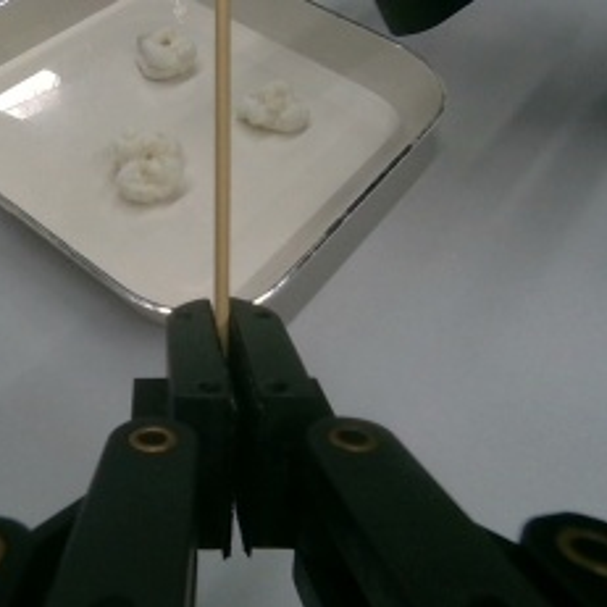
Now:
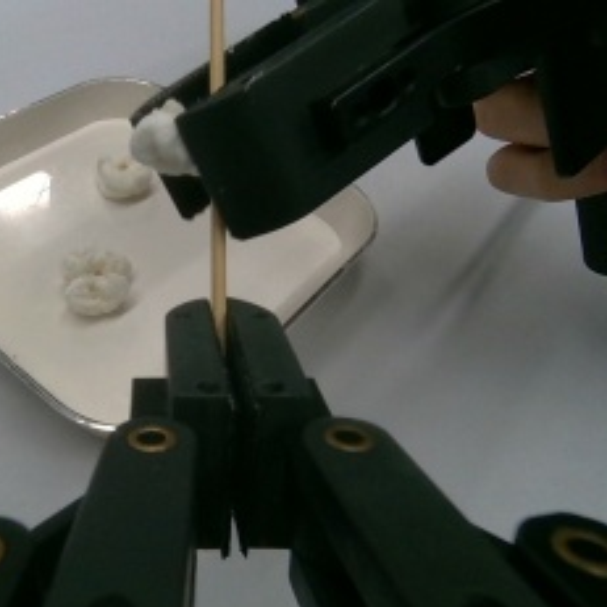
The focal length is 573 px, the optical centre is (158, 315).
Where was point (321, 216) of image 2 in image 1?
[374, 90]
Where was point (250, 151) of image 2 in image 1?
moved
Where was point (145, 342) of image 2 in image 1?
[203, 229]
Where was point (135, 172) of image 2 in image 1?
[178, 48]
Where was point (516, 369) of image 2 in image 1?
[590, 249]
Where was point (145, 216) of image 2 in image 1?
[193, 96]
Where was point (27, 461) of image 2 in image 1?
[94, 348]
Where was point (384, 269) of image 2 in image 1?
[449, 148]
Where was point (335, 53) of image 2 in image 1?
moved
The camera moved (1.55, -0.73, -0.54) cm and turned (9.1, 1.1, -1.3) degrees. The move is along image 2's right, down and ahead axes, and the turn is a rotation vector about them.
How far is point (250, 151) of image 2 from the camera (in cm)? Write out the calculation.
Match in image 1: it moved, so can't triangulate
Depth by eye: about 8.9 cm
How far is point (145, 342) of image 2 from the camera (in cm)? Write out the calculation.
Match in image 1: (203, 229)
Lens distortion: small
Without the rotation = (203, 229) rotated by (-9.1, -1.1, 1.3) degrees = (192, 322)
Shift in x = 192 - 145 = 47 px
Pixels from centre = 192 - 158 = 34 px
Depth = (focal length * move right - pixels from centre * move ahead) / shift = (573 * 1.55 - 34 * (-0.54)) / 47 = (888.15 - (-18.36)) / 47 = 906.51 / 47 = 19.3 cm
